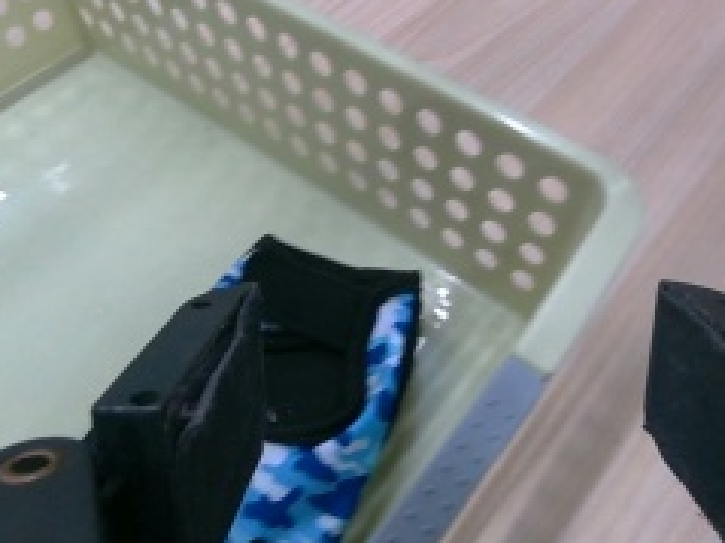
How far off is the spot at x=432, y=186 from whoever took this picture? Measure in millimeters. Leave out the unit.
230

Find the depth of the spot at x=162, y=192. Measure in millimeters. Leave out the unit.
286

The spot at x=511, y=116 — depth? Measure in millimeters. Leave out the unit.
189

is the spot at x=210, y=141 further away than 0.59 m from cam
no

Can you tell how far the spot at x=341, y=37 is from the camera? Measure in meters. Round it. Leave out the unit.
0.21

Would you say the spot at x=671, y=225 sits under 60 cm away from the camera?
yes

